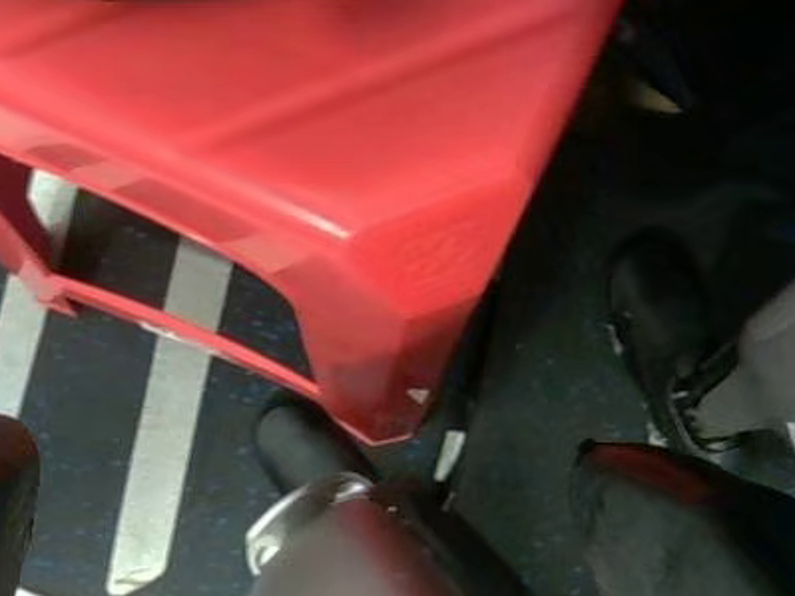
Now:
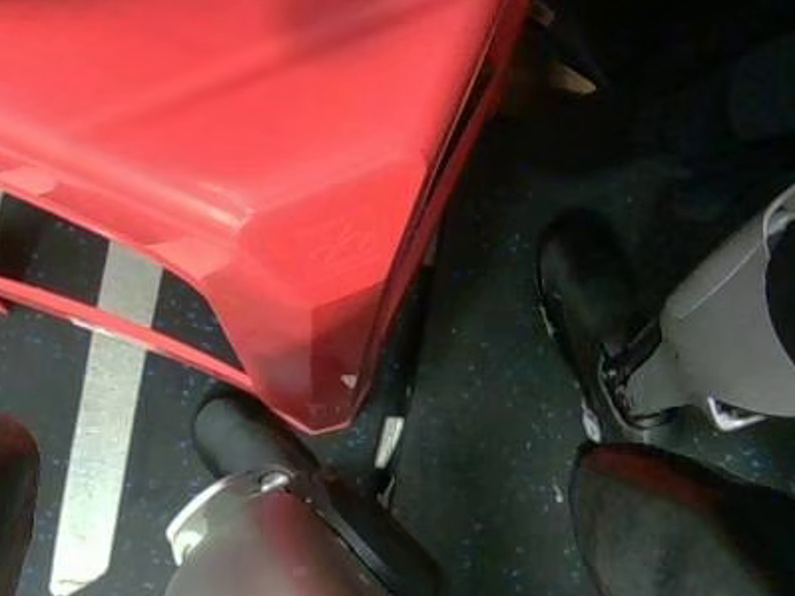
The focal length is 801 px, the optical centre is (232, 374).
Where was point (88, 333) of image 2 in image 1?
[154, 337]
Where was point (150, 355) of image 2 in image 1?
[214, 361]
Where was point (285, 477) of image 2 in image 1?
[363, 485]
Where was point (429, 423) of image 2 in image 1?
[490, 438]
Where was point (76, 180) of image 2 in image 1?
[188, 189]
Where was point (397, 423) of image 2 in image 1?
[458, 437]
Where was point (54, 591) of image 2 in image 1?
[111, 590]
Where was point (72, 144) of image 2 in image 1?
[188, 155]
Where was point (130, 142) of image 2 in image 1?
[244, 154]
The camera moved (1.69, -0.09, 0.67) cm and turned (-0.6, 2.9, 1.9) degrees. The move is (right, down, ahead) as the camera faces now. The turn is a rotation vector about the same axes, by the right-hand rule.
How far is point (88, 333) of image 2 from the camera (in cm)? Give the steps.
In image 1: (154, 337)
Lens distortion: small
Without the rotation = (154, 337) rotated by (0.6, -2.9, -1.9) degrees = (111, 332)
Parallax in x = 111 − 88 = 23 px
Pixels from centre = 111 − 232 = -121 px
Depth = (focal length × move right − pixels from centre × move ahead) ÷ parallax = (801 × 1.69 − (-121) × 0.67) ÷ 23 = (1353.69 − (-81.07)) ÷ 23 = 1434.76 ÷ 23 = 62.4 cm
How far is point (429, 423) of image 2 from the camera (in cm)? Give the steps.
In image 1: (490, 438)
Lens distortion: small
Without the rotation = (490, 438) rotated by (0.6, -2.9, -1.9) degrees = (448, 421)
Parallax in x = 448 − 429 = 19 px
Pixels from centre = 448 − 232 = 216 px
Depth = (focal length × move right − pixels from centre × move ahead) ÷ parallax = (801 × 1.69 − 216 × 0.67) ÷ 19 = (1353.69 − 144.72) ÷ 19 = 1208.97 ÷ 19 = 63.6 cm
